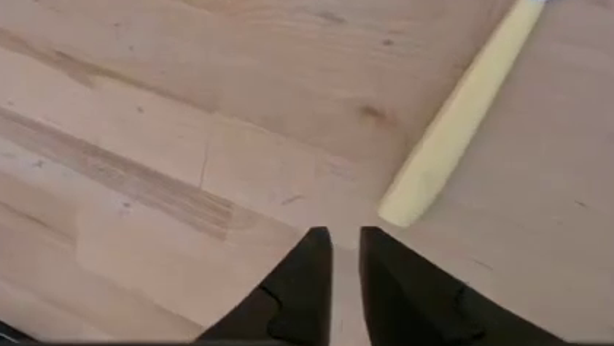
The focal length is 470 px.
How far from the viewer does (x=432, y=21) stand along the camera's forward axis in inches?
7.66

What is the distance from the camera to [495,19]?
18.7 centimetres

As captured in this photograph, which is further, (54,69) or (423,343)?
(54,69)

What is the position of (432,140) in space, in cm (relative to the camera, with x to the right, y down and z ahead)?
(5.5, -1.4, 20.9)

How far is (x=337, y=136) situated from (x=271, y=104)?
3.6 centimetres

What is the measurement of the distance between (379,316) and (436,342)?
0.088 feet

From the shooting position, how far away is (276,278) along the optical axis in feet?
0.26

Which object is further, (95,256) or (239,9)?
(95,256)

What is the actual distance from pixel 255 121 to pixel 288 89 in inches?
0.97

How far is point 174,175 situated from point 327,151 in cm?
9.3

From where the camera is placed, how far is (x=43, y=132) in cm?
28.3

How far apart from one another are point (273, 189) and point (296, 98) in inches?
2.01

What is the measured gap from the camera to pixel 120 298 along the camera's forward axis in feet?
1.04

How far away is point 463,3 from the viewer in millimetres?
188

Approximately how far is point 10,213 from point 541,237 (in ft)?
1.07

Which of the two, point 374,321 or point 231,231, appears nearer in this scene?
point 374,321

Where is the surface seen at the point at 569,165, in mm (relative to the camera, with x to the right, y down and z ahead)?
(109, -3, 198)

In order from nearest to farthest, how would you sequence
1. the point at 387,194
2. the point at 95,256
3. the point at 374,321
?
the point at 374,321 < the point at 387,194 < the point at 95,256

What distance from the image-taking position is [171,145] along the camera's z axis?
10.15 inches

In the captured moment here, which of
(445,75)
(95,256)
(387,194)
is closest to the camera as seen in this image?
(445,75)

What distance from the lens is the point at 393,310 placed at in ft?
0.26

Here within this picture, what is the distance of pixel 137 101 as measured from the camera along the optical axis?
0.833 feet

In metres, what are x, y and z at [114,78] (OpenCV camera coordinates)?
(-0.105, -0.052, 0.253)
